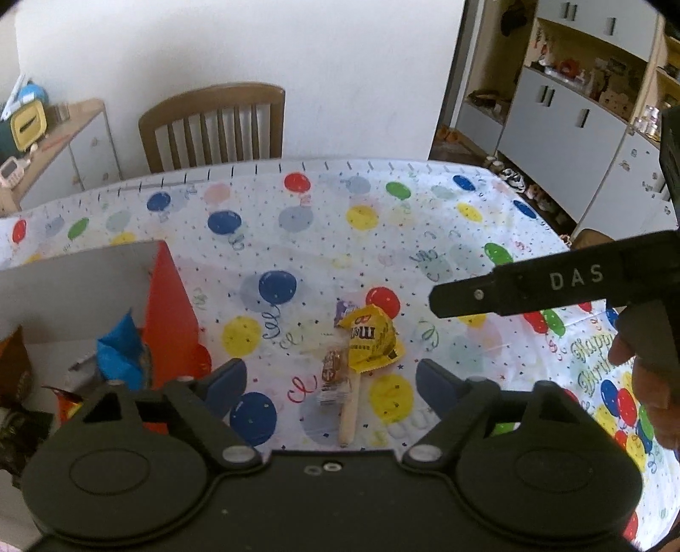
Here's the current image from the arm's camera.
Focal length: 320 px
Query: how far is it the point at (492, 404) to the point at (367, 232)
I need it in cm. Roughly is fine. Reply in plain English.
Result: The estimated distance from the point at (367, 232) to the point at (492, 404) is 32 cm.
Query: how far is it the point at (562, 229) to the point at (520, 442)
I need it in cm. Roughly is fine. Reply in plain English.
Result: The estimated distance from the point at (520, 442) to the point at (562, 229) is 237 cm.
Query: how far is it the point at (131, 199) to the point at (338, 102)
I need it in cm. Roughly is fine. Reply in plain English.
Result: The estimated distance from the point at (338, 102) to the point at (131, 199) is 85 cm.
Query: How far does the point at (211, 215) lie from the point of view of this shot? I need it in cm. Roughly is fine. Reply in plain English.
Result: The distance between the lens and the point at (211, 215) is 38 cm.
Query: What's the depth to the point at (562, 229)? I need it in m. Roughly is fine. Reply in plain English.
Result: From where the picture was taken, the point at (562, 229) is about 1.77 m away.
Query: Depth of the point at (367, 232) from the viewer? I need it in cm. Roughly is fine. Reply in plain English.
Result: The point at (367, 232) has a depth from the camera of 38 cm.
